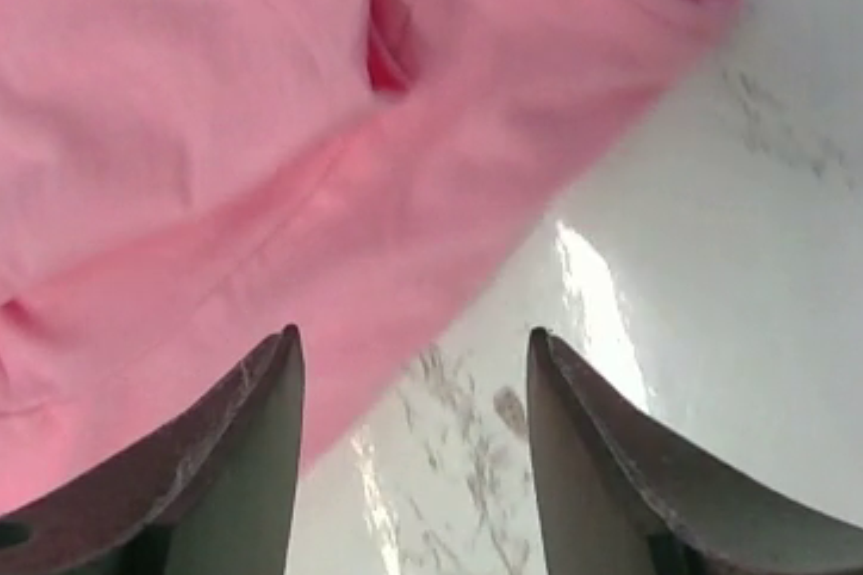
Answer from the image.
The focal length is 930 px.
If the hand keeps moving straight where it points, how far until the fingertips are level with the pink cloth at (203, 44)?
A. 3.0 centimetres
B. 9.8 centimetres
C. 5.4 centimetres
B
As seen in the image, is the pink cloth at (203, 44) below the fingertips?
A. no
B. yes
A
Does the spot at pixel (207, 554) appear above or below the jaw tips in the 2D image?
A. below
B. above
A
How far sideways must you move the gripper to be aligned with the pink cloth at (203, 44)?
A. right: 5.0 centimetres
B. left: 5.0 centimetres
B
